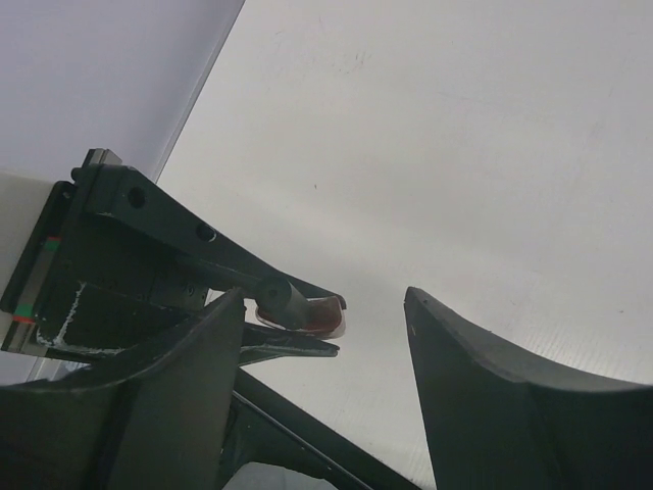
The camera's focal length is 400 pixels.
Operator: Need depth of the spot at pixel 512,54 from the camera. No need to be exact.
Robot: The camera sees the spot at pixel 512,54 at a depth of 49 centimeters.
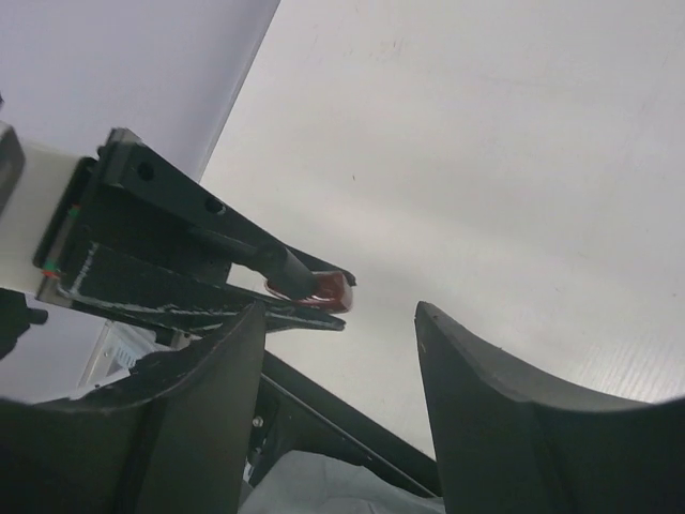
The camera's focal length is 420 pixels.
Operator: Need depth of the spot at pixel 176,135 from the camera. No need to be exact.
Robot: The camera sees the spot at pixel 176,135 at a depth of 76 centimeters.
